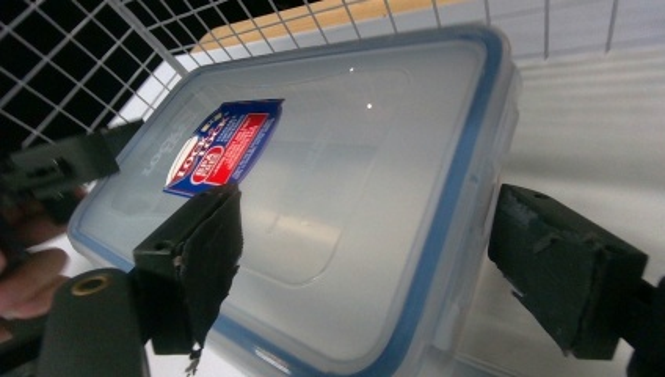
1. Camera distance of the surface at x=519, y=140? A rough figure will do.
16cm
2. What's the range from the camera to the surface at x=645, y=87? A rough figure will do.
15cm
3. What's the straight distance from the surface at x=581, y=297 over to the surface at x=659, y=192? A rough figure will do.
9cm
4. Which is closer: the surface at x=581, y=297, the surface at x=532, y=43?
The surface at x=581, y=297
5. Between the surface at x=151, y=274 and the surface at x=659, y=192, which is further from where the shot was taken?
The surface at x=659, y=192
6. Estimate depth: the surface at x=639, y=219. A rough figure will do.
12cm
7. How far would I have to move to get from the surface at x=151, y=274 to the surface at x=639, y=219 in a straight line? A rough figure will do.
16cm
